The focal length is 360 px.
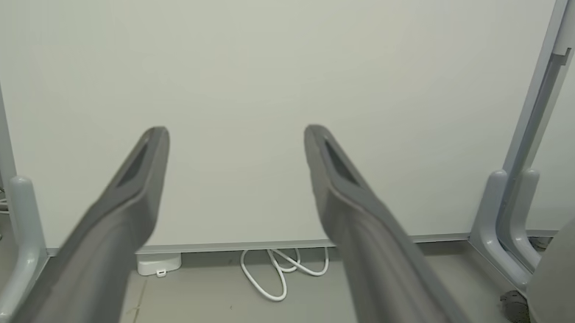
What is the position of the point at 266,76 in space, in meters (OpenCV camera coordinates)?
(-0.035, -0.149, 0.618)

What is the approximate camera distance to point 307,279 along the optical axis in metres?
0.83

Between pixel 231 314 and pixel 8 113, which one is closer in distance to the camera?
pixel 8 113

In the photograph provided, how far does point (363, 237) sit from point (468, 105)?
0.75 meters

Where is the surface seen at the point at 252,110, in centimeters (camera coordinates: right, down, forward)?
(-6.1, -9.2, 64.4)

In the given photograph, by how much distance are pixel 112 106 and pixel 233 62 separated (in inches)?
8.81

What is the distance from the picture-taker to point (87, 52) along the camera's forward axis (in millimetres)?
538

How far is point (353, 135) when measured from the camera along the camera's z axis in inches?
27.92

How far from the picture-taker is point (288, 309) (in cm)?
75.4

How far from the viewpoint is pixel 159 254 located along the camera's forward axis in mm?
776

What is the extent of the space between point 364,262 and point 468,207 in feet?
2.88

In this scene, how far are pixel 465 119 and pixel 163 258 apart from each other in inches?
26.80

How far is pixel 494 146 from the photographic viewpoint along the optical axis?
0.79m

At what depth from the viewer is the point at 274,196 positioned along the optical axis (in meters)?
0.74

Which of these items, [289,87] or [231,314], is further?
[231,314]

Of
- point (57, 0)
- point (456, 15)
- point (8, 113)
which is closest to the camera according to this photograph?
point (57, 0)

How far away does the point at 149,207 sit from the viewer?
0.283 feet

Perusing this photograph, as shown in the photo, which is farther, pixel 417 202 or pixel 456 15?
pixel 417 202

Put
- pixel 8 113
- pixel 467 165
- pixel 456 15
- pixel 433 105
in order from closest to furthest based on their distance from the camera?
pixel 8 113, pixel 456 15, pixel 433 105, pixel 467 165

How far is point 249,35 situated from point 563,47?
60.5 centimetres

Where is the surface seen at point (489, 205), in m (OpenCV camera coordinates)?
(0.444, 0.094, 0.861)

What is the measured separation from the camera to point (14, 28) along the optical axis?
497mm

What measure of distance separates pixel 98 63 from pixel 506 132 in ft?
2.60
